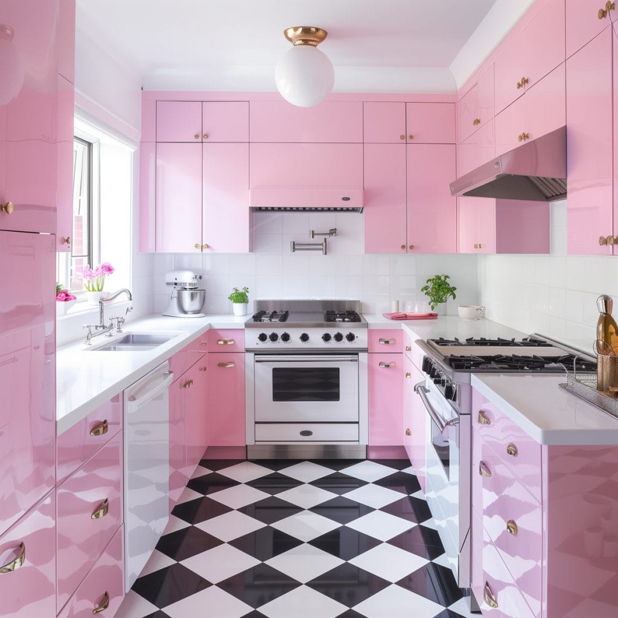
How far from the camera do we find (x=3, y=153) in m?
1.22

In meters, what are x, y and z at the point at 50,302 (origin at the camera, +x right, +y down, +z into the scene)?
(-0.67, -0.02, 1.47)

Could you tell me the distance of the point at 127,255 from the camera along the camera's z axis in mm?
3781

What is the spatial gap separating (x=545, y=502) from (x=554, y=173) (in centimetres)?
118

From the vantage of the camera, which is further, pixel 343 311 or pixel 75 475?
pixel 343 311

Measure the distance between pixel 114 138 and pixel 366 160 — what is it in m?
1.63

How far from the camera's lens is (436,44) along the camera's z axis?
3.37m

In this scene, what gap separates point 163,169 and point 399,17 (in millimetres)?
1815

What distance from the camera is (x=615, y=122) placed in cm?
170

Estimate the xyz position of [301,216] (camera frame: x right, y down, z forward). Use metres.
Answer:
(-0.06, -0.68, 4.18)

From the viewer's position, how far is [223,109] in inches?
150

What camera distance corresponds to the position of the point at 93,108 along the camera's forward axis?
303 cm

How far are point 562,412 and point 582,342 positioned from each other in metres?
1.10

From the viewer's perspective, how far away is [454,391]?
7.17 ft

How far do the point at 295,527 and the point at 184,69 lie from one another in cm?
294

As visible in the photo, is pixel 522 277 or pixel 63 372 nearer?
pixel 63 372

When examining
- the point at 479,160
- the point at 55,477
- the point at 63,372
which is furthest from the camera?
the point at 479,160

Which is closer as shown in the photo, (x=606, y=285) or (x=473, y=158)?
(x=606, y=285)

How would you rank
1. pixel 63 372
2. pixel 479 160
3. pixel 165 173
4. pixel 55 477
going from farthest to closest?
pixel 165 173, pixel 479 160, pixel 63 372, pixel 55 477

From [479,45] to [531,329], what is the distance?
162 cm

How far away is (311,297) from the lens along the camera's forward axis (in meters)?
4.24

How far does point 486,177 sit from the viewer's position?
231 cm

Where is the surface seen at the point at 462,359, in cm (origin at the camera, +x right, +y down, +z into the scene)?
(64, 21, 233)
